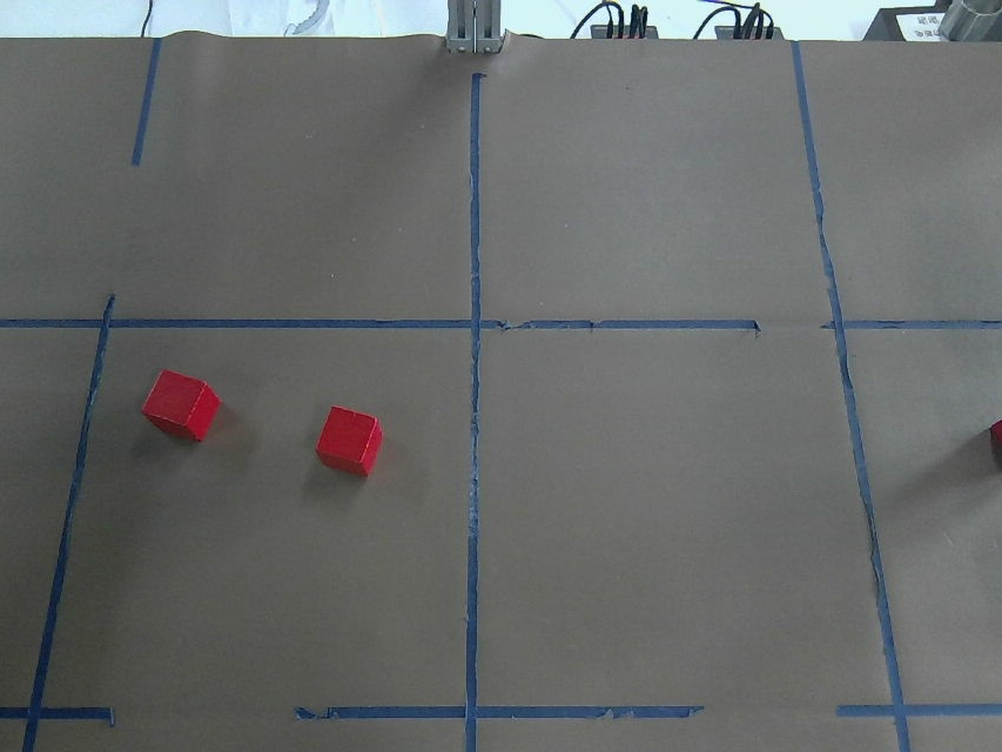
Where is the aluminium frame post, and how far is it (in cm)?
(473, 26), 99.3 cm
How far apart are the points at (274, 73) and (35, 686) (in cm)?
74.1
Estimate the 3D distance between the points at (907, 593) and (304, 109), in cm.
85.6
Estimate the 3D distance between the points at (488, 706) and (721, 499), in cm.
30.6
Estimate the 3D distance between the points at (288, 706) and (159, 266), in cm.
50.3
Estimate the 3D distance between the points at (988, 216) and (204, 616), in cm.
95.9
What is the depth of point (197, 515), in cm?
81.9
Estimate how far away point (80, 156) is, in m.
0.972
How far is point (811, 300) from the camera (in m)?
0.911
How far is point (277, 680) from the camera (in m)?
0.765
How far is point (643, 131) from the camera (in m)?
0.992
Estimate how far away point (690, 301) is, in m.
0.906
